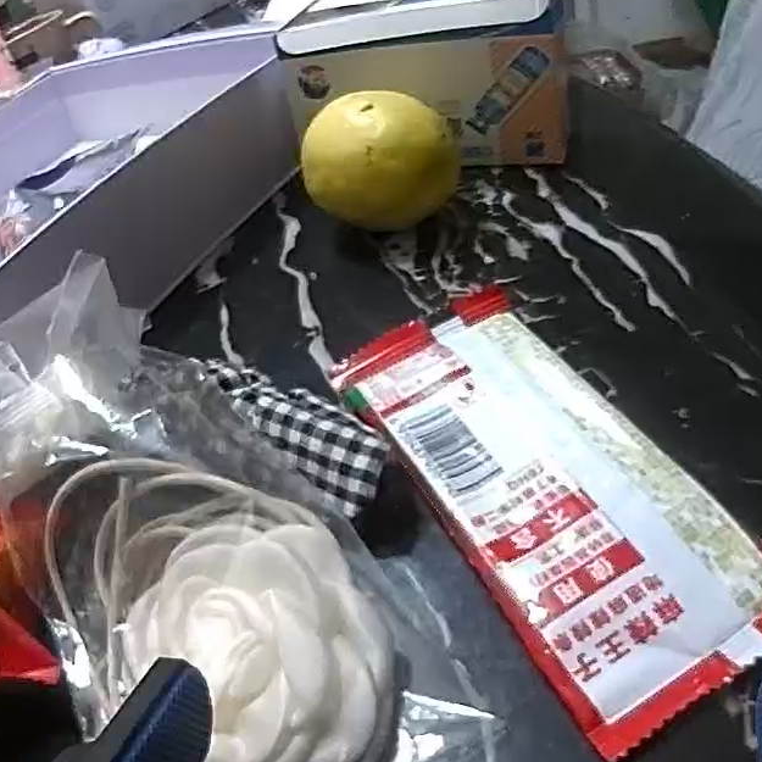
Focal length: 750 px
1. Turn the picture upside down. Is the red-and-white sachet located at (x=574, y=550) now to the right or left of the lemon?
left
2. Which of the lemon or the red-and-white sachet located at (x=574, y=550) would a ball rolled straight from the camera at constant speed take longer to hit, if aimed at each in turn?
the lemon
3. When the bagged white fabric flower located at (x=257, y=648) is spotted after the lemon during a straight side-to-side glance across the photo, toward which side, right or left, is the glance moving?
left
4. Which direction, right or left, is a sideways-moving arm going if it passes over the bagged white fabric flower located at (x=257, y=648) before the red-and-white sachet located at (x=574, y=550)?
right
